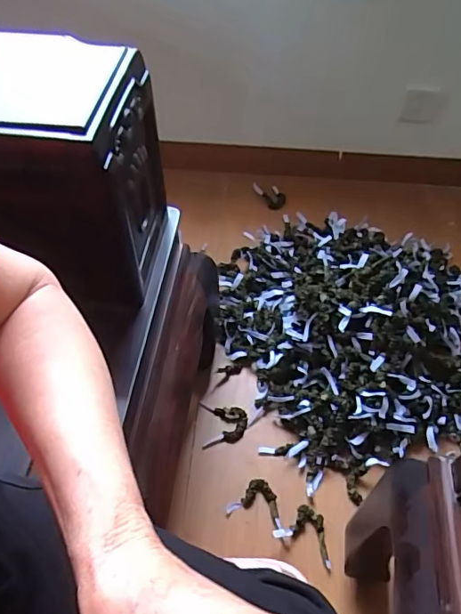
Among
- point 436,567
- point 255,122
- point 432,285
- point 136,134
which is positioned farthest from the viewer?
point 255,122

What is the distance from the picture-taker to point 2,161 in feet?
1.643

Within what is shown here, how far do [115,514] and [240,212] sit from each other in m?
1.243

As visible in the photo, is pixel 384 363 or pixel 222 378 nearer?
pixel 384 363

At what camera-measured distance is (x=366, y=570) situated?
81.4 cm

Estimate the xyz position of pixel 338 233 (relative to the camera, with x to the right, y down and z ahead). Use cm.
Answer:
(26.5, -17.9, 122.0)

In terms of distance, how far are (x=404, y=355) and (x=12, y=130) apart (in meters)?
0.771

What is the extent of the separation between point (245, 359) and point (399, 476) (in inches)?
20.59

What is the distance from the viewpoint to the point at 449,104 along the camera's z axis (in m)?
1.168

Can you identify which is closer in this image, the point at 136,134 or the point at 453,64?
the point at 136,134

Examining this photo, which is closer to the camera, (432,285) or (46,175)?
(46,175)

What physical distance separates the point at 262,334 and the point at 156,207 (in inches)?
17.86

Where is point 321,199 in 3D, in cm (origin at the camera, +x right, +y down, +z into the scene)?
(26.6, -31.1, 145.1)

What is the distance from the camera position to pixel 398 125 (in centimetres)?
126.2

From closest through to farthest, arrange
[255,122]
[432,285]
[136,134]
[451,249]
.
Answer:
[136,134] → [432,285] → [451,249] → [255,122]

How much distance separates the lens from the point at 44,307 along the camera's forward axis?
31.7 cm

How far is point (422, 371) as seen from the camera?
99.7 centimetres

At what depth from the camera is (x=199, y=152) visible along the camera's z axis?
1.378 m

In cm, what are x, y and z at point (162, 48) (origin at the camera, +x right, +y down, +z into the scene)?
(-16.0, -60.9, 118.8)

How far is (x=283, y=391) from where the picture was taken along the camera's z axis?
40.46 inches

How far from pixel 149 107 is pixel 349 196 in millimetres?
921

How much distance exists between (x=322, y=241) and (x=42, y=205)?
71.6cm

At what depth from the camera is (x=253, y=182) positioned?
54.89 inches
